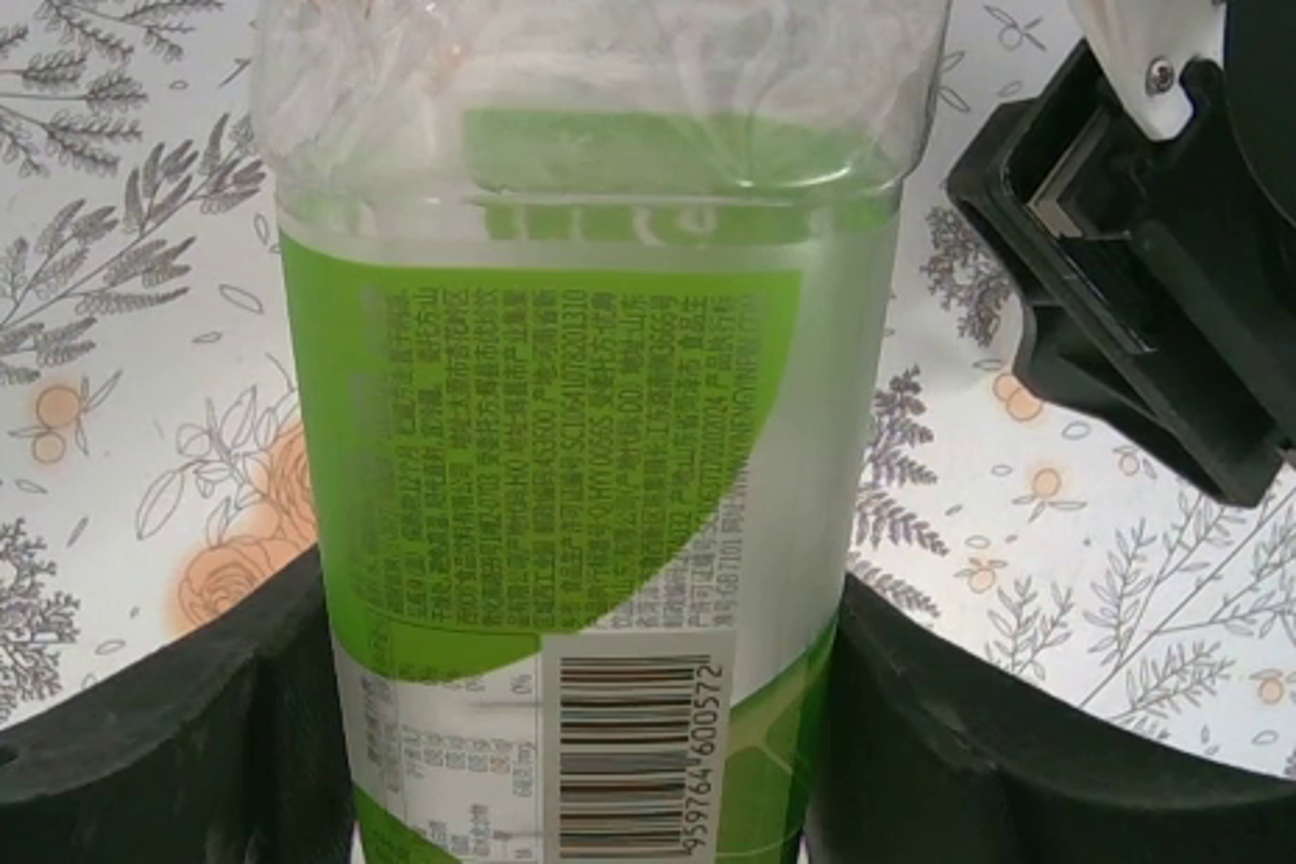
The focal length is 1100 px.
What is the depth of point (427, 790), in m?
0.104
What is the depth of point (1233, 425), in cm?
21.9
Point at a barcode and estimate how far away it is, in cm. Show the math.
Location: (636, 717)
Endpoints: (553, 765), (720, 765)
Size in pixels = 720 - 553 = 167 px
Physical size ≈ 1.6 cm
Distance = focal length * physical size / size in pixels = 1100 * 1.6 / 167 = 10.5 cm
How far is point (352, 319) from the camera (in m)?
0.086
